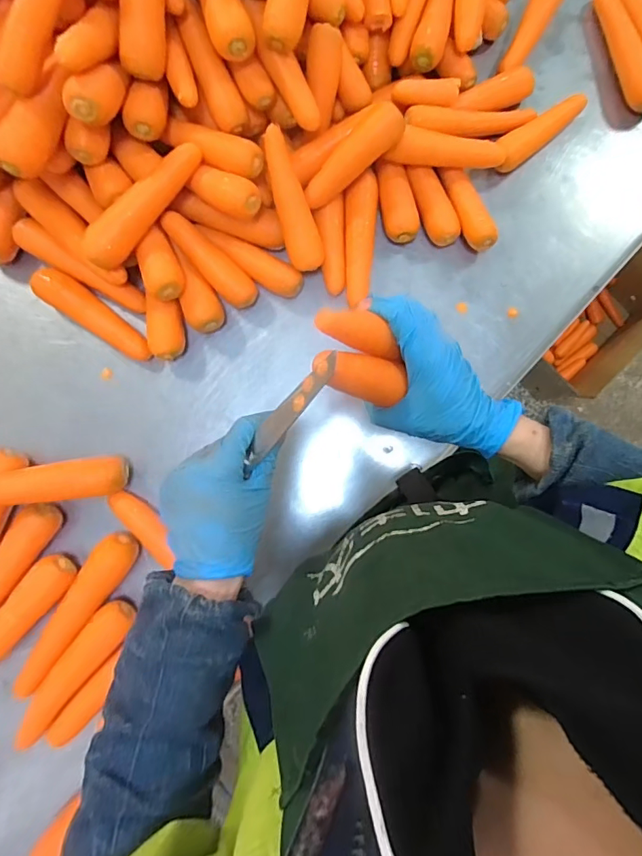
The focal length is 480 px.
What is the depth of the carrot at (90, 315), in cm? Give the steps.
Edges: (32, 275), (151, 355)
True size ≈ 17.8 cm
Size in the image = √((151 − 32)² + (355 − 275)²) = 143 px
Distance from the camera = focal length × true size / size in the image = 480 × 17.8 / 143 = 59.7 cm
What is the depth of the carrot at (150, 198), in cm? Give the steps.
Edges: (200, 151), (91, 261)
True size ≈ 17.5 cm
Size in the image = √((200 − 91)² + (261 − 151)²) = 155 px
Distance from the camera = focal length × true size / size in the image = 480 × 17.5 / 155 = 54.2 cm
